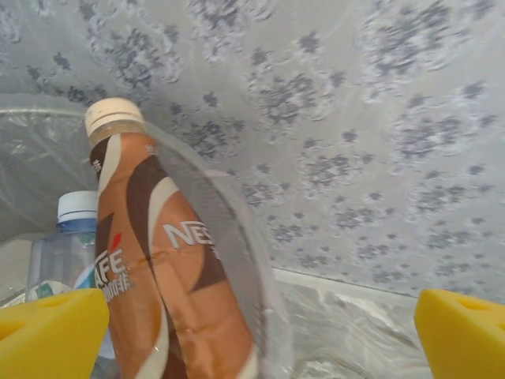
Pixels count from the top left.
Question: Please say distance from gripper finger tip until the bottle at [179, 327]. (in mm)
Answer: My estimate: 47 millimetres.

